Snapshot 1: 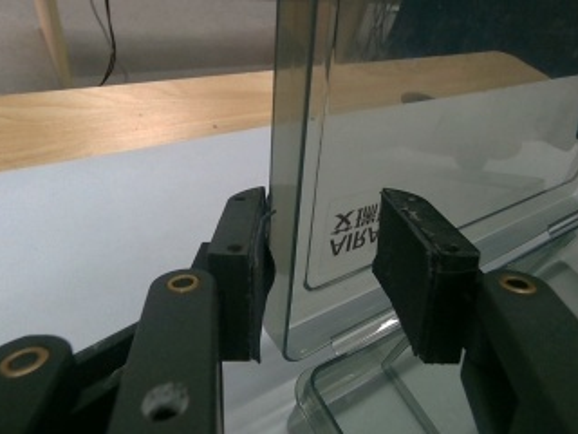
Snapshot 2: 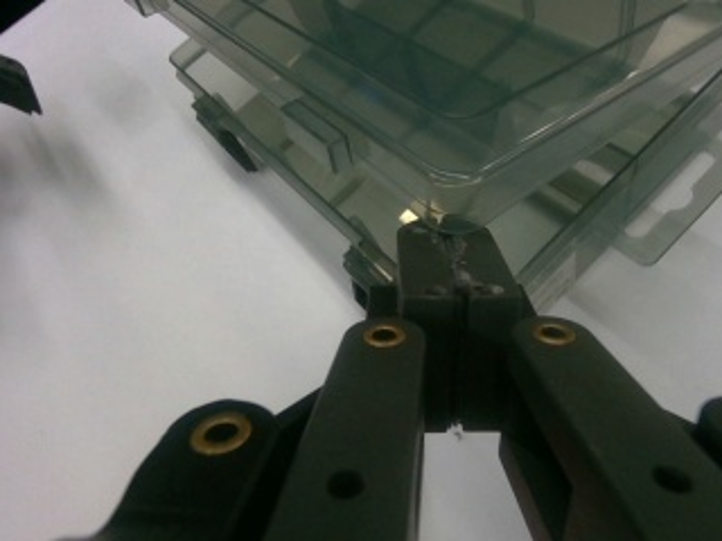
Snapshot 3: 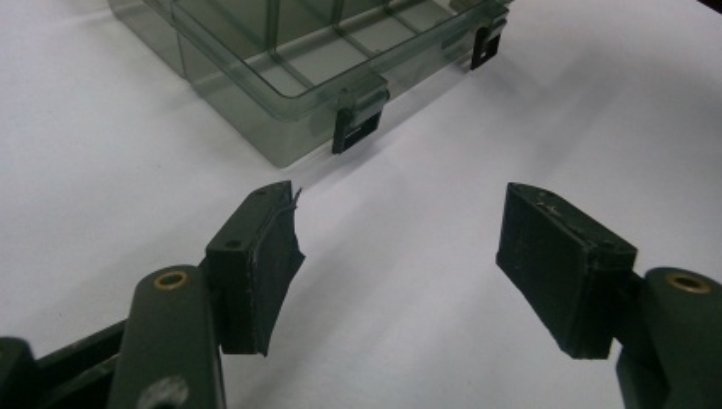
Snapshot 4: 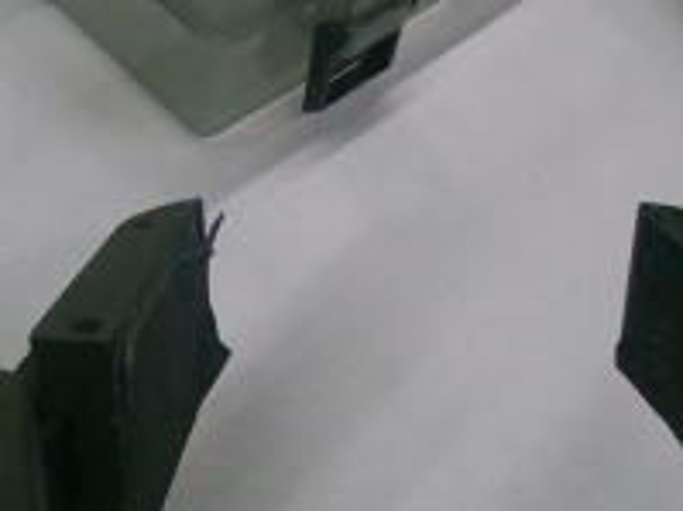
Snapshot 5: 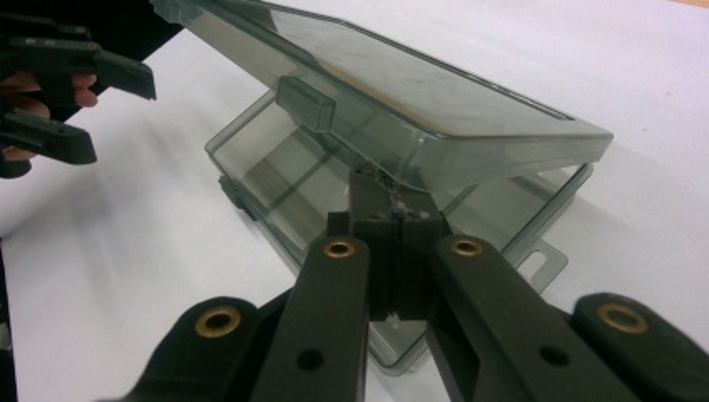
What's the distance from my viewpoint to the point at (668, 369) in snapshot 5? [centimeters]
4.9
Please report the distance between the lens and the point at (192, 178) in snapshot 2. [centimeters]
25.2
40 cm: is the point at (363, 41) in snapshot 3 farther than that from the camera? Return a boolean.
False
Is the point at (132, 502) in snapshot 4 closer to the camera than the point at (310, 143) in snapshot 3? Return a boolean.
True
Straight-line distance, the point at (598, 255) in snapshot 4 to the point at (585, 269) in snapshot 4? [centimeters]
0.6
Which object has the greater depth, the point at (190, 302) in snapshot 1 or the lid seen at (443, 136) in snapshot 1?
lid seen at (443, 136) in snapshot 1
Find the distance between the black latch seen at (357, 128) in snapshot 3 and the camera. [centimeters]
16.4
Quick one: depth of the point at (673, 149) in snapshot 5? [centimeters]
19.0
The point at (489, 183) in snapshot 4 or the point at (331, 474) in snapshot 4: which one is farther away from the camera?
point at (489, 183) in snapshot 4
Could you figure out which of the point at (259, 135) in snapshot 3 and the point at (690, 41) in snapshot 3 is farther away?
point at (690, 41) in snapshot 3
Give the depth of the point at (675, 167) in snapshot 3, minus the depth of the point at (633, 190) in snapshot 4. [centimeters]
4.3
